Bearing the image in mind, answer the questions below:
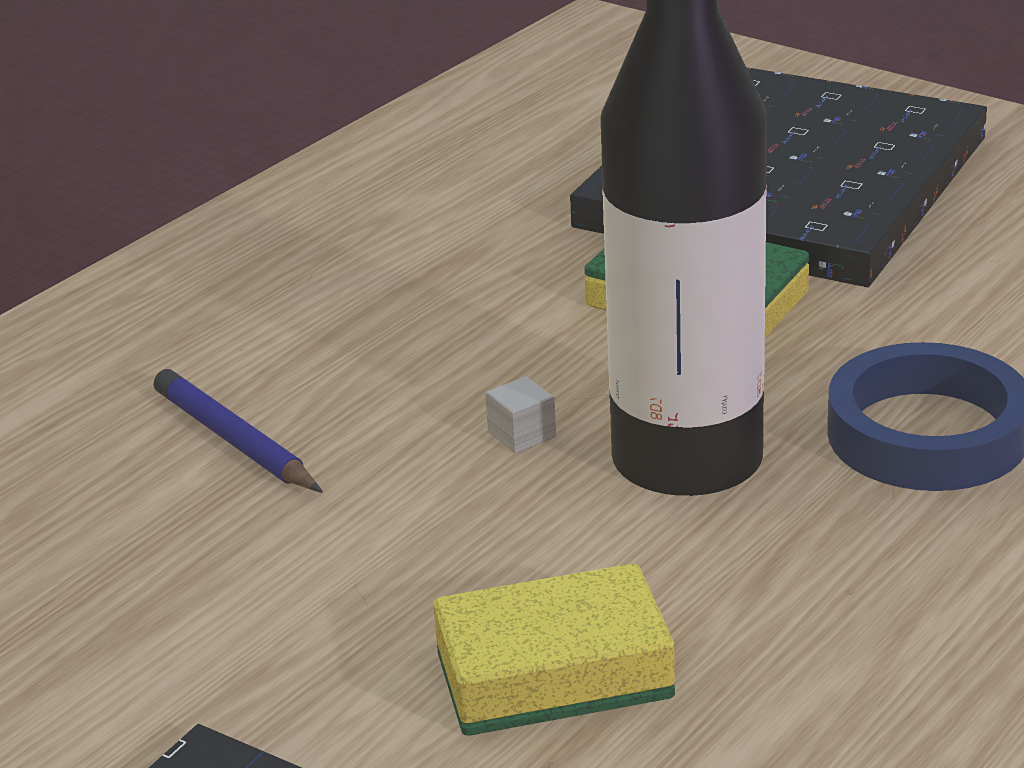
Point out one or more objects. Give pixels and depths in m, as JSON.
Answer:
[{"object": "block", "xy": [520, 414], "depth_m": 1.091}]

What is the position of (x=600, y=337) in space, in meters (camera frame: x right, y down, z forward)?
(0.049, -0.025, 1.194)

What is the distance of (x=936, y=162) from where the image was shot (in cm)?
130.1

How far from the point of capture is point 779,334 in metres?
1.187

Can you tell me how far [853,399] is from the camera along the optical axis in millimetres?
1083

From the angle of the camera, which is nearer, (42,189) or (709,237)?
(709,237)

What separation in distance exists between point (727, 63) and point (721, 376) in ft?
0.500

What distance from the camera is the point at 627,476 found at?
107.5 centimetres

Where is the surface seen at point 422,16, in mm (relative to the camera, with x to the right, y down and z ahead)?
(-149, -611, 3621)

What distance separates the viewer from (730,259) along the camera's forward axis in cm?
99.8

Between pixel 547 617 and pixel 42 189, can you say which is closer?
pixel 547 617

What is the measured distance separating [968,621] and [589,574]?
170 mm

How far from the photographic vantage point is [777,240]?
123.7 centimetres

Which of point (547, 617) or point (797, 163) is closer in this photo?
point (547, 617)

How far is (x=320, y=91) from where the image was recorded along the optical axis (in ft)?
11.106

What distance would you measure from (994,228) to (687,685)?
451 mm

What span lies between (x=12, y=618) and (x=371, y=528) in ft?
0.570

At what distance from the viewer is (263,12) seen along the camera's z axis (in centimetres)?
367.2
